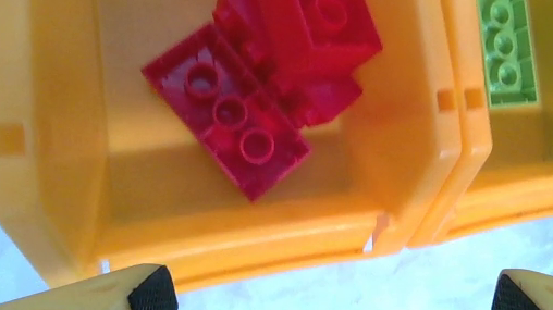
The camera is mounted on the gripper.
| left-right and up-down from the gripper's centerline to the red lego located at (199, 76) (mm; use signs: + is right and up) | [-50, 20] |
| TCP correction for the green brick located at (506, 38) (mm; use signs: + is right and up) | [90, 19] |
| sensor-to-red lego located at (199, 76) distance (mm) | 161 |
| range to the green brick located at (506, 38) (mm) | 220 |
